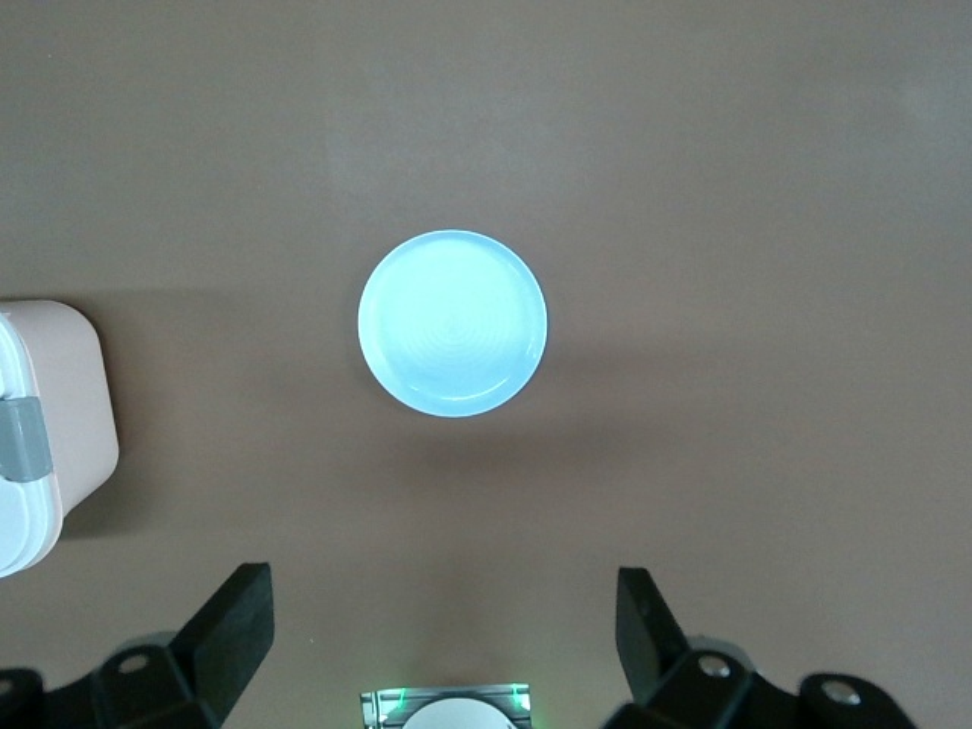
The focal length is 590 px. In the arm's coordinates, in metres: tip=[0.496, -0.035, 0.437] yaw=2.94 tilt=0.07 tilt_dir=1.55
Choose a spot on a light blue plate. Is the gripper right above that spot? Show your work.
Light blue plate: pixel (450, 312)
Where the gripper would land: (468, 345)
Gap right in the picture ≈ -0.018 m
Gap up in the picture ≈ 0.033 m
Picture right, in the arm's axes = (cos(yaw), sin(yaw)) = (cos(2.94), sin(2.94)) = (-0.980, 0.200)
Picture up, in the arm's axes = (-sin(yaw), cos(yaw)) = (-0.200, -0.980)
Move = gap right · picture right + gap up · picture up = -0.018 · (-0.980, 0.200) + 0.033 · (-0.200, -0.980) = (0.011, -0.036) m
New position = tip + move = (0.496, -0.035) + (0.011, -0.036) = (0.507, -0.071) m
Length of the move = √(0.011² + (-0.036)²) = 0.038 m
Lined up (within 0.02 m)? 0.038 ≥ 0.02, so no
